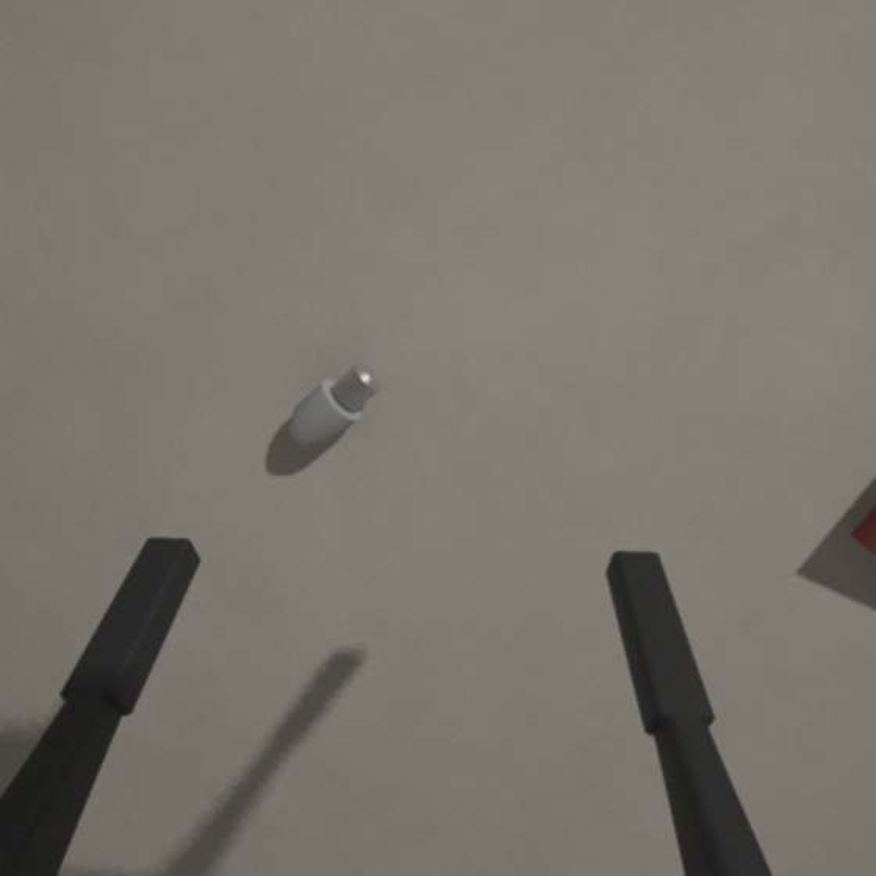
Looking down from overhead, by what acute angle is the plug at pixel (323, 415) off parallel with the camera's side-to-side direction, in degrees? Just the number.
40

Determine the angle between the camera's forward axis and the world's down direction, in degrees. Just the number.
20

